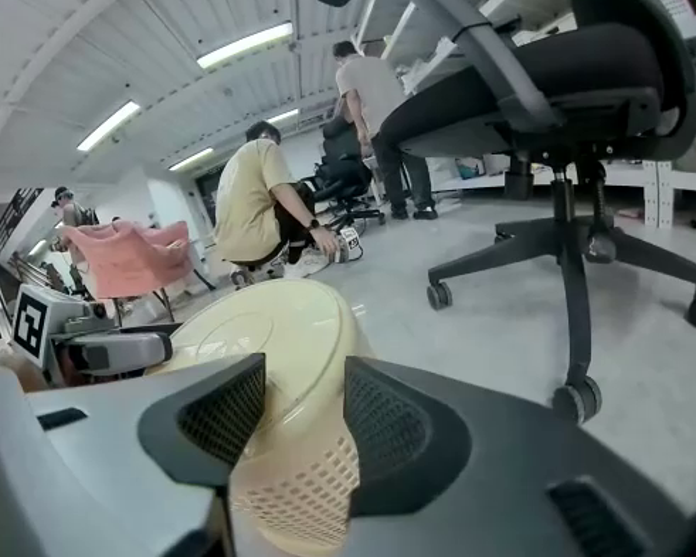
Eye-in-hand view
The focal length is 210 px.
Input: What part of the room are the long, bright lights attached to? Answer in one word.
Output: Ceiling
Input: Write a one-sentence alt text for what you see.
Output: A gripper's two dark jaws are at a cream-colored plastic container with a lid, while people and chairs fill the bright room behind it.
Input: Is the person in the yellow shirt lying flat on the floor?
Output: No, the person in the yellow shirt is crouching.
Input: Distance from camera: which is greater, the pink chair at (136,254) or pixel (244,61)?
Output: Pixel (244,61).
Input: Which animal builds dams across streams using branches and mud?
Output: The beaver
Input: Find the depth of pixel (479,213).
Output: Around 1.23m.
